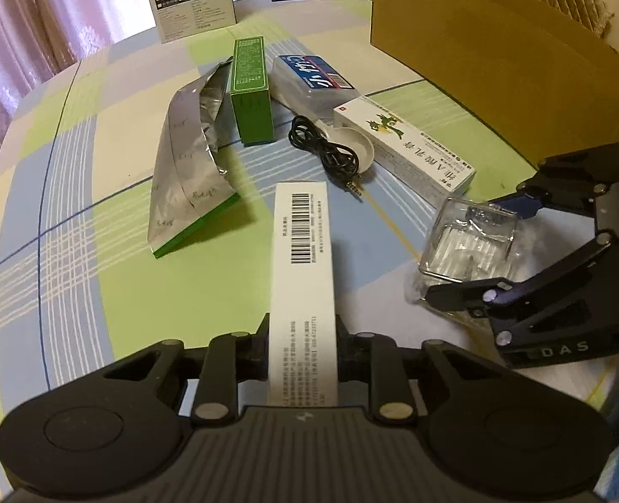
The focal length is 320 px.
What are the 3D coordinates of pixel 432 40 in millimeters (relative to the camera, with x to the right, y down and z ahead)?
(137, -232, 273)

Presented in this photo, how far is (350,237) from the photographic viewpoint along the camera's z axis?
0.220 meters

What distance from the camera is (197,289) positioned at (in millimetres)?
204

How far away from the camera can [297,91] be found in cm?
25.9

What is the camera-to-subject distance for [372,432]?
0.055 metres

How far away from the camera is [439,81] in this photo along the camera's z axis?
304 mm

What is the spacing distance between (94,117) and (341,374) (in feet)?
1.361

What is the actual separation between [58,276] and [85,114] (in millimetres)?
248

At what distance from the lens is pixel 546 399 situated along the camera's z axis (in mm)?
54

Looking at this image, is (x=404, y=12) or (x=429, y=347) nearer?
(x=429, y=347)

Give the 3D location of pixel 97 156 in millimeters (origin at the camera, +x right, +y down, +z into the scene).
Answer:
(-228, -102, 274)

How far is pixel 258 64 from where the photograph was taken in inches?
9.52

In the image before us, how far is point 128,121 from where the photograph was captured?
299mm

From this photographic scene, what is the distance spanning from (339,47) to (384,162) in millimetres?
234

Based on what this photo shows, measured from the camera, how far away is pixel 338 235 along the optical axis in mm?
221

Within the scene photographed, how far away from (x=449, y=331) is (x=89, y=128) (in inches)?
16.98

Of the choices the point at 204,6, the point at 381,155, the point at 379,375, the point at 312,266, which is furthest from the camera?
the point at 204,6

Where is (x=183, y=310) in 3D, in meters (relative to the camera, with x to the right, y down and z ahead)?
(-0.083, 0.039, 0.196)

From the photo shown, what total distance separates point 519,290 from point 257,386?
0.473ft

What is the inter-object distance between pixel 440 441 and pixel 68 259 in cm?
28.8

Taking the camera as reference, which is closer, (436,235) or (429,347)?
(429,347)

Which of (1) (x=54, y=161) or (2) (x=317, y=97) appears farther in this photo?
(1) (x=54, y=161)

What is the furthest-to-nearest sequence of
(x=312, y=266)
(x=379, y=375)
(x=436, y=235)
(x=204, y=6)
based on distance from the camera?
(x=204, y=6)
(x=436, y=235)
(x=312, y=266)
(x=379, y=375)
